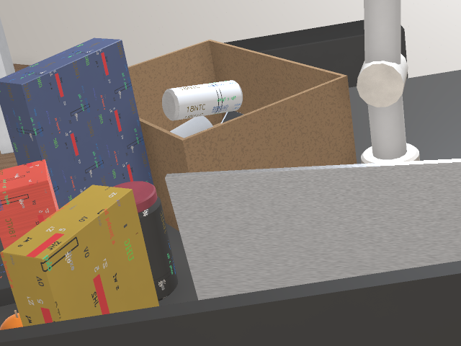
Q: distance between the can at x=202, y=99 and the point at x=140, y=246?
~1.6 feet
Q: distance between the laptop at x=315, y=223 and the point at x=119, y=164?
~1.4 feet
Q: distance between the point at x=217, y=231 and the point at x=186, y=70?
~2.3 feet
